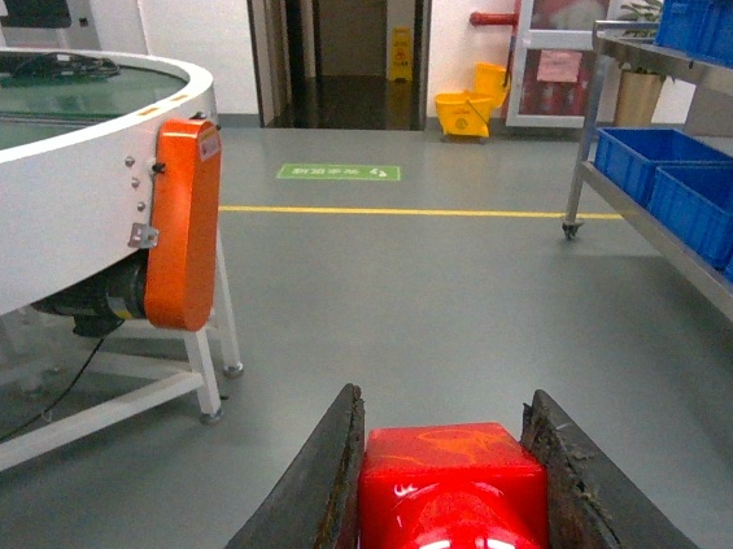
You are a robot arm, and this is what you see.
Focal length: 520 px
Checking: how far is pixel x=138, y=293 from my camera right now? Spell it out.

one thousand one hundred one millimetres

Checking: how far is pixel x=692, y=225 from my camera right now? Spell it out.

one thousand five hundred fifty-eight millimetres

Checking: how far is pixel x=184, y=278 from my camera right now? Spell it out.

one thousand eighty-one millimetres

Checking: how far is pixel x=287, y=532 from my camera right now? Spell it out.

sixty-four millimetres

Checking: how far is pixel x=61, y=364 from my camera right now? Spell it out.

one thousand five hundred one millimetres

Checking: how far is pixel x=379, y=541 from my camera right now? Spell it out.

eighty millimetres

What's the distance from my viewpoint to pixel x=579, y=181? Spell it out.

two thousand three hundred sixty-six millimetres

